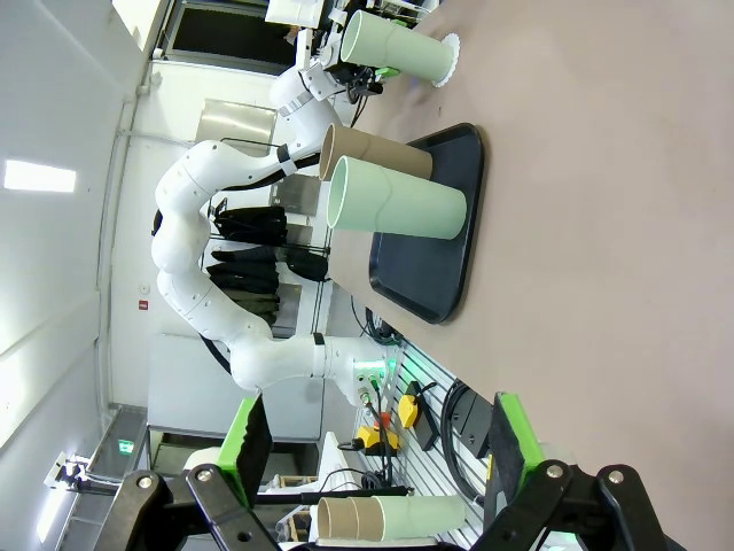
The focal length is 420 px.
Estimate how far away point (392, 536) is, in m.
0.60
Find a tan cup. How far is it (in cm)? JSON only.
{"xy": [342, 140], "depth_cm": 54.5}
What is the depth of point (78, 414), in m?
3.17
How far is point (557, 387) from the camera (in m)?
0.33
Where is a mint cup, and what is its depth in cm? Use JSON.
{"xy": [373, 198], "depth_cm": 45.3}
